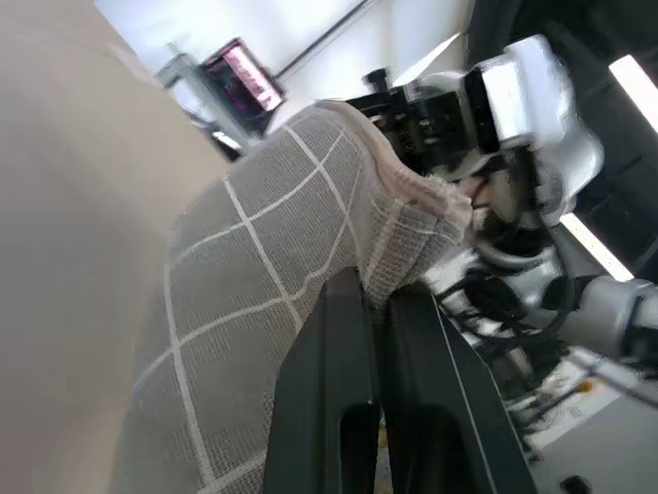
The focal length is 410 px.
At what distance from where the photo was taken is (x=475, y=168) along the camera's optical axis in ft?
0.873

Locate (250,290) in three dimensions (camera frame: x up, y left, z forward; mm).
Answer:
(-13, 24, 121)

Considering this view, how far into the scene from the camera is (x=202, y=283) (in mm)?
130

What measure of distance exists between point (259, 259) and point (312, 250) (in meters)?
0.018

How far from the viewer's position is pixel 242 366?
4.14 inches

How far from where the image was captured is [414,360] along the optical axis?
6.4 cm

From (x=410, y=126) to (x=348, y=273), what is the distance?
17.6 cm

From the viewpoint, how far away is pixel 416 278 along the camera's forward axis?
0.252 ft

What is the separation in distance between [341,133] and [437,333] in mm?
88

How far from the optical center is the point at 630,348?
1.074 feet

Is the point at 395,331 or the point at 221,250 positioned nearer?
the point at 395,331

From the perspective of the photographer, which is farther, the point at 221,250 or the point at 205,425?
the point at 221,250

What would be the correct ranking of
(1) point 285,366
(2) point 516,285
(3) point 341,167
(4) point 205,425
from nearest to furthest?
(1) point 285,366
(4) point 205,425
(3) point 341,167
(2) point 516,285

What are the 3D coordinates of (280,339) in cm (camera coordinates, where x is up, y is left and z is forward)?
(-2.5, 1.3, 10.9)

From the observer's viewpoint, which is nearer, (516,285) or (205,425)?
(205,425)

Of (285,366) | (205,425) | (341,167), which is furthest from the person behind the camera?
(341,167)

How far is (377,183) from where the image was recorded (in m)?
0.075

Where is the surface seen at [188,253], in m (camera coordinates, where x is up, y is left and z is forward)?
(-0.002, 0.050, 0.143)

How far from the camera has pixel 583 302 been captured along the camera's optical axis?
1.162ft

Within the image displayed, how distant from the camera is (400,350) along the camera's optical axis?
0.218 feet

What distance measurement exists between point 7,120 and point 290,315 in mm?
229

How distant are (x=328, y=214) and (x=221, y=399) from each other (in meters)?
0.060
